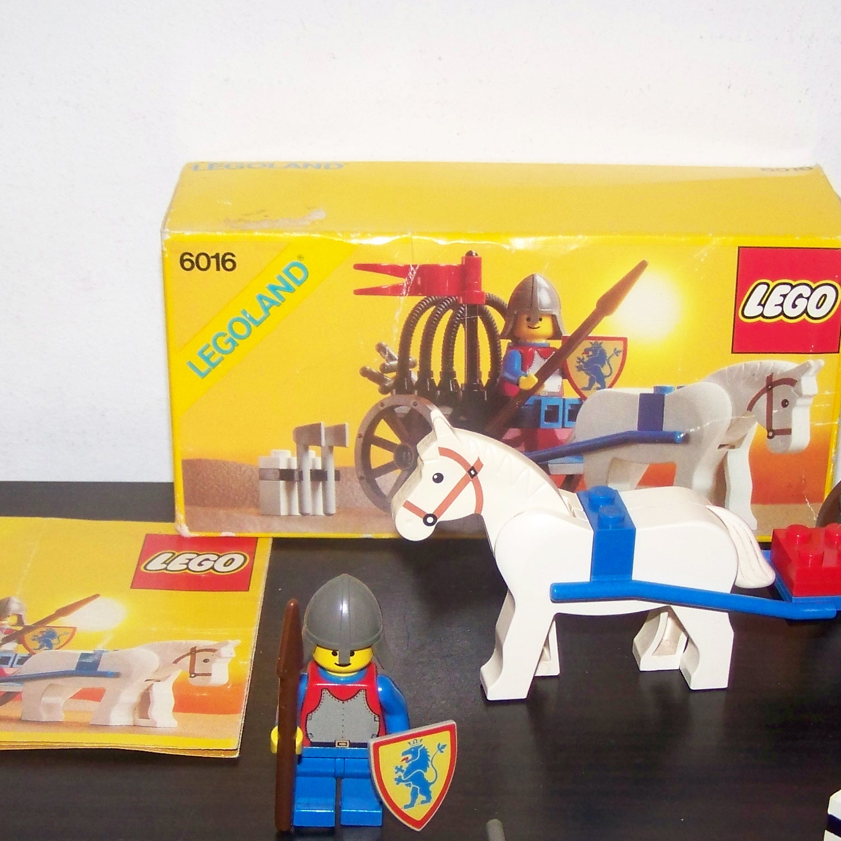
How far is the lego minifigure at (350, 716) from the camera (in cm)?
31.5
